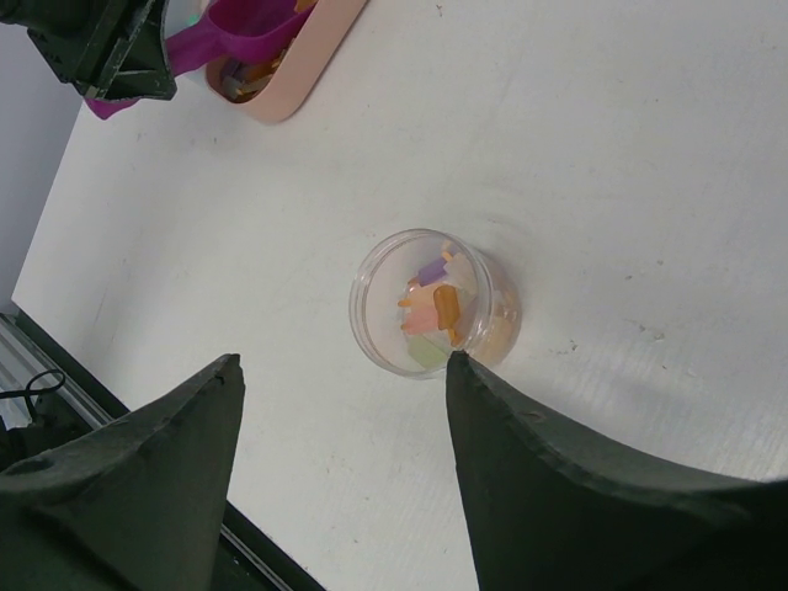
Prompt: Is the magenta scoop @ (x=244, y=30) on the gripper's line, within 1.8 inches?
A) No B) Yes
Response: A

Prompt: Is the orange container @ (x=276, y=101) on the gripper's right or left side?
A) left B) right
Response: A

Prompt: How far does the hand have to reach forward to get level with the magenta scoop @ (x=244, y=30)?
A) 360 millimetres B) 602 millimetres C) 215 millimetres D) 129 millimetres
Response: A

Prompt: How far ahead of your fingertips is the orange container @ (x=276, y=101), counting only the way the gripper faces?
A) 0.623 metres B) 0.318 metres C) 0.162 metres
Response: B

